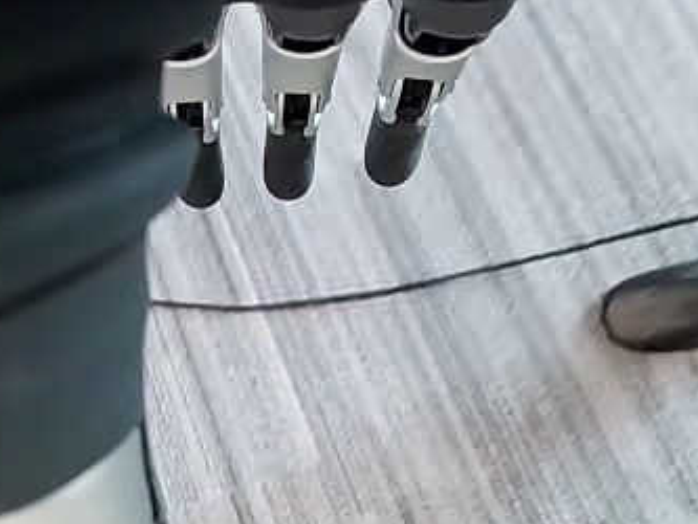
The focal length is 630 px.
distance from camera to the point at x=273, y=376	600 millimetres
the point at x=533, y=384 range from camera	563 millimetres
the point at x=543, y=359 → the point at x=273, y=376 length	232 millimetres
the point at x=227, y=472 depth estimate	611 millimetres
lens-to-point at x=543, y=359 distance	562 millimetres
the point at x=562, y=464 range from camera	560 millimetres
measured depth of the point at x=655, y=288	539 millimetres
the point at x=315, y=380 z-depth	592 millimetres
